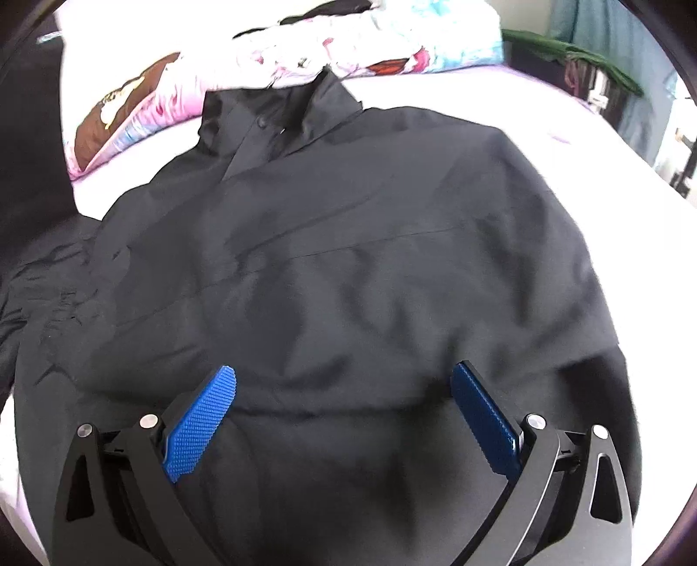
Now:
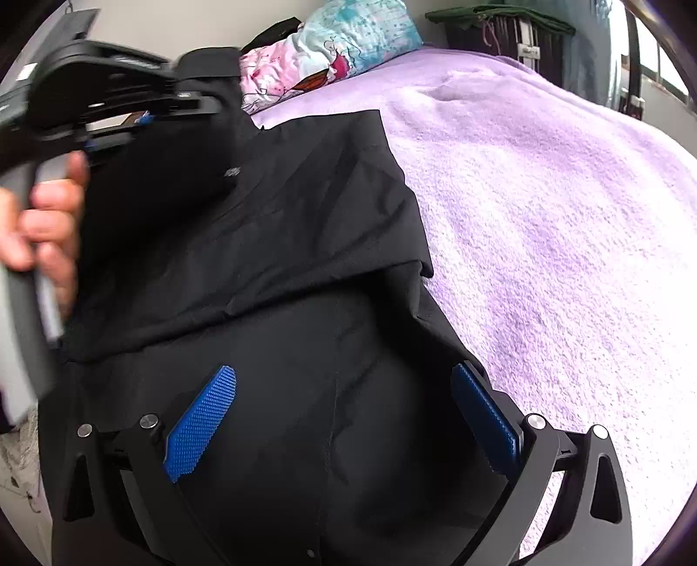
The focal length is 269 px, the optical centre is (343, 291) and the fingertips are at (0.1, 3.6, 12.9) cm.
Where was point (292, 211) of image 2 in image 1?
[465, 240]
